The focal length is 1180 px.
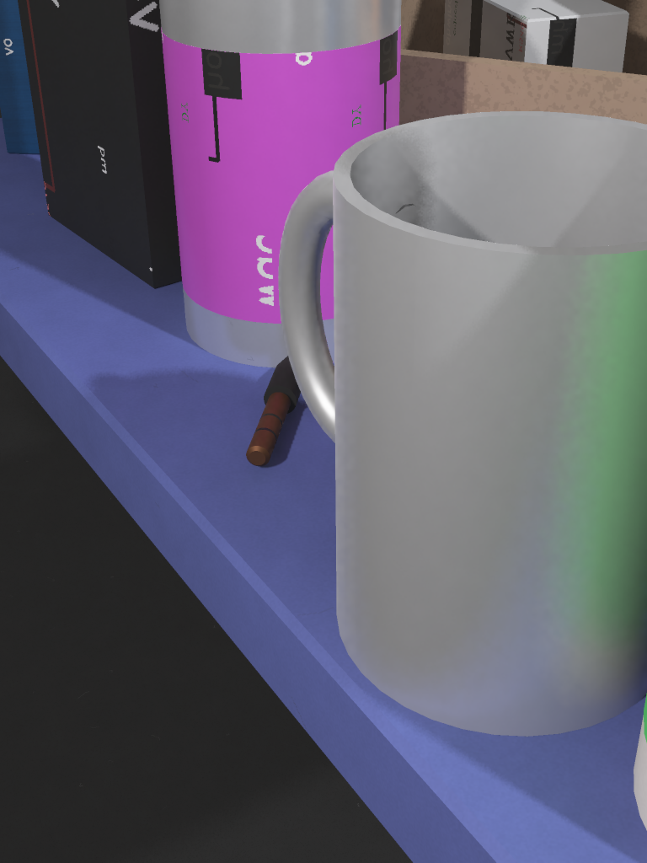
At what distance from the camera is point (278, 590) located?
267 millimetres

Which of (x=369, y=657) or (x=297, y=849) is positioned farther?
(x=297, y=849)

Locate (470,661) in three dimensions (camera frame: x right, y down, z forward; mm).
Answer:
(28, 43, 221)

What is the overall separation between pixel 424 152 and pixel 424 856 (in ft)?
0.46

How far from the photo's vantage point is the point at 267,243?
33.5cm

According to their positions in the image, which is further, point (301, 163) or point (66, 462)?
point (66, 462)

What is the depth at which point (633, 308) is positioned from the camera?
0.596 feet

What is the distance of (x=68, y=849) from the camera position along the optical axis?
1231 mm

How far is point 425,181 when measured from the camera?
237mm

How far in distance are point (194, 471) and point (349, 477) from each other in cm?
9.3

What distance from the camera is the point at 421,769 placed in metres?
0.22

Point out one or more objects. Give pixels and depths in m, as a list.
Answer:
- mug (484,411): 0.192 m

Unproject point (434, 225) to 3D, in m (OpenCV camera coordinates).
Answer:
(0.023, -0.042, 0.243)

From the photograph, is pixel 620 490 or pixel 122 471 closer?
pixel 620 490

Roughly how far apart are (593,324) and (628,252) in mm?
12

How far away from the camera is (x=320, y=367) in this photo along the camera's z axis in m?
0.28

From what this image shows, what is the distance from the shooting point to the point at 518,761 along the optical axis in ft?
0.73

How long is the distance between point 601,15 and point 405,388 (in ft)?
0.90
